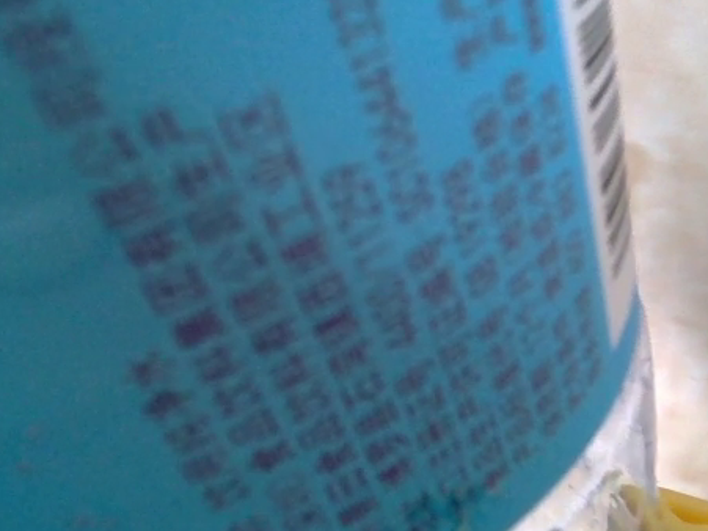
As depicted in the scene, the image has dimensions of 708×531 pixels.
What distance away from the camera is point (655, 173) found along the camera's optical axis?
271 mm

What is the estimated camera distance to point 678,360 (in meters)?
0.324

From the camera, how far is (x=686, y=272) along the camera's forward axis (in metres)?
0.306

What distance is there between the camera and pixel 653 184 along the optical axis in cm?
27.2

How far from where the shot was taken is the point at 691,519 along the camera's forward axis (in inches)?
3.17

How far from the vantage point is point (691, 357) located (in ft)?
1.084

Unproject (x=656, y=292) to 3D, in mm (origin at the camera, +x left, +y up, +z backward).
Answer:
(-149, -13, -295)

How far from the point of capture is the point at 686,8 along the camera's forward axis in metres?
0.257

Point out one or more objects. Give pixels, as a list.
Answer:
- bottle (237, 264)

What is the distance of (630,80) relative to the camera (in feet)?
0.810
